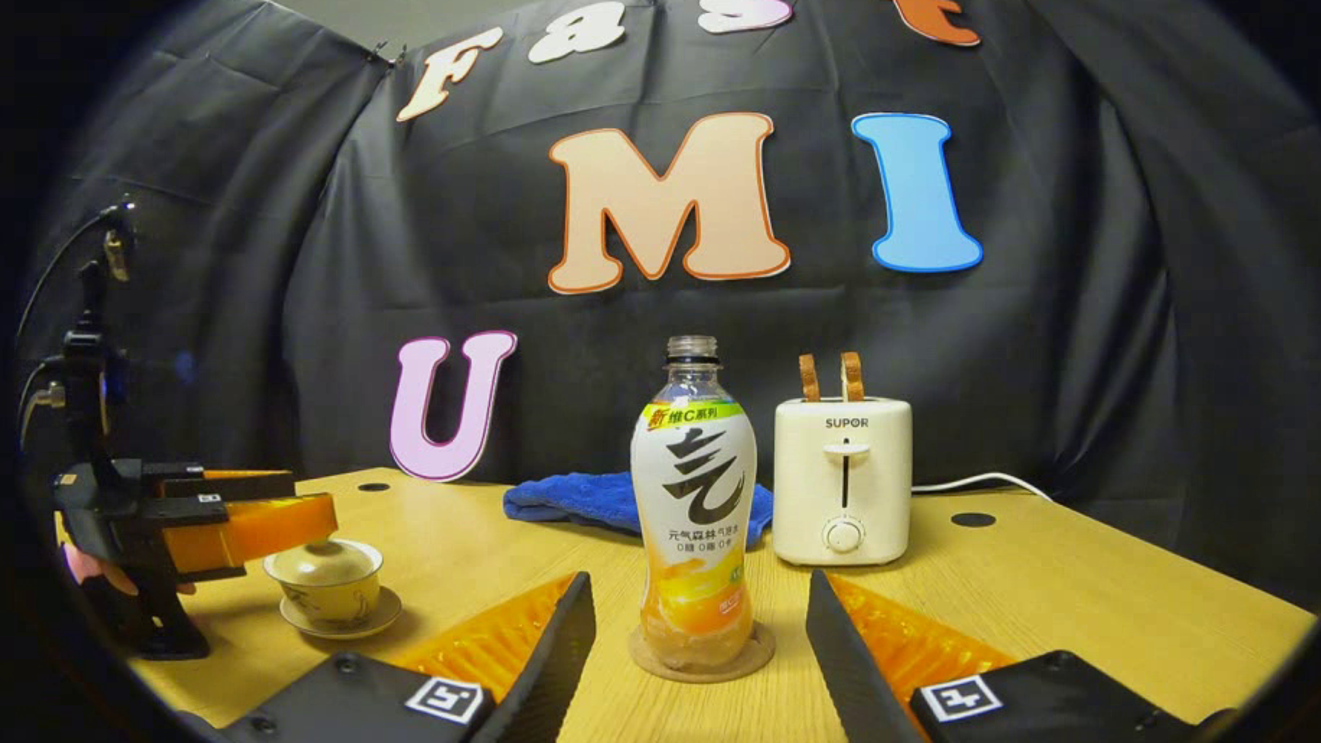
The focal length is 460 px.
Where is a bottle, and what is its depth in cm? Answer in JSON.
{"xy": [690, 440], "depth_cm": 21.3}
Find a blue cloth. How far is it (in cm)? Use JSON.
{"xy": [581, 498], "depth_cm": 49.3}
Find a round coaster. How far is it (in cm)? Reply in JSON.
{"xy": [760, 647], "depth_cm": 25.6}
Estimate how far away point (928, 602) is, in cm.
29.8
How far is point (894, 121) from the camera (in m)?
0.603
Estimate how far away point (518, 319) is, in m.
0.751
